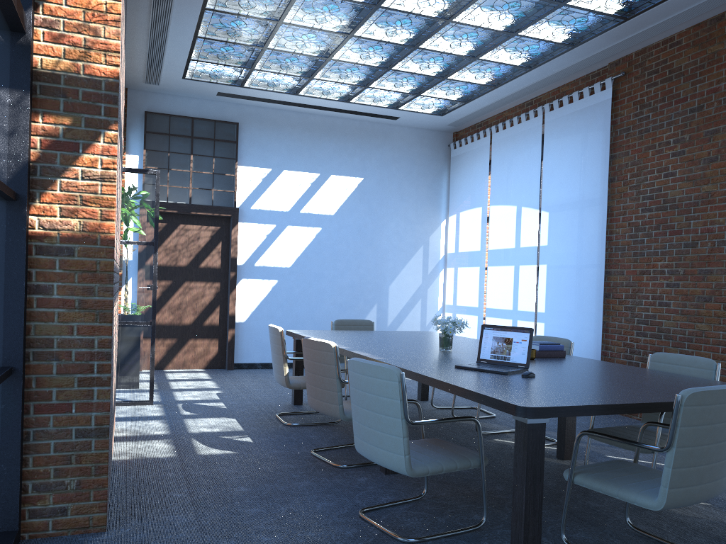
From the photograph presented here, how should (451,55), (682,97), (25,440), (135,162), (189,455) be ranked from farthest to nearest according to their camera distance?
(135,162) > (451,55) > (682,97) > (189,455) > (25,440)

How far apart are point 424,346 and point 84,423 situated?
3108mm

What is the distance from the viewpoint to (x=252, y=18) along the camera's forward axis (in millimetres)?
6374

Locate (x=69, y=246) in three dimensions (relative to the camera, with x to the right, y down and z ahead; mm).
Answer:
(-1479, -257, 3169)

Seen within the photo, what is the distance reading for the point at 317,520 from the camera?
3.53 meters

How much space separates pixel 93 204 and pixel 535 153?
6.52 m

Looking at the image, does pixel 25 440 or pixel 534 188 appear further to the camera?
pixel 534 188

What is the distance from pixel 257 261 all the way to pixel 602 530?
7.01 metres

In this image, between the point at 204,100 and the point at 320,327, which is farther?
the point at 320,327

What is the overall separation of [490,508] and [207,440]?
2.50 meters

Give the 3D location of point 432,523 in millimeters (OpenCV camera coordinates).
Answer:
(390, 1276, 3544)

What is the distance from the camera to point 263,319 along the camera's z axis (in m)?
9.65

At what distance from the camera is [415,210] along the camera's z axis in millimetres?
10511

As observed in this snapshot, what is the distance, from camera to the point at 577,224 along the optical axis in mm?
7570

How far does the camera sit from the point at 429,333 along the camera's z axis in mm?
7252

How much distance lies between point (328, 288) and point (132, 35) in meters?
4.59

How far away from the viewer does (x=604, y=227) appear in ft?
23.4

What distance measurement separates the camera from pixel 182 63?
7755 millimetres

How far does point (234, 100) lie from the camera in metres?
9.25

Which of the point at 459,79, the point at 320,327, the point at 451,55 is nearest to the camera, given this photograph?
the point at 451,55

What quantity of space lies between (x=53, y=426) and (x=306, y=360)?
2.01 m

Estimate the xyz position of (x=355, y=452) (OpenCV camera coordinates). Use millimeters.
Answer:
(-59, 1237, 4981)

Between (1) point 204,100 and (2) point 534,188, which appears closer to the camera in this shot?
(2) point 534,188
